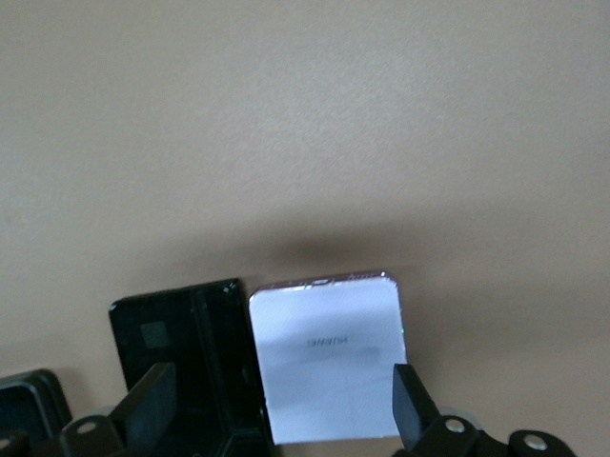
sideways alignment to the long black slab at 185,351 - 5.4 centimeters to the left
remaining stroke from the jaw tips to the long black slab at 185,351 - 2.8 centimeters
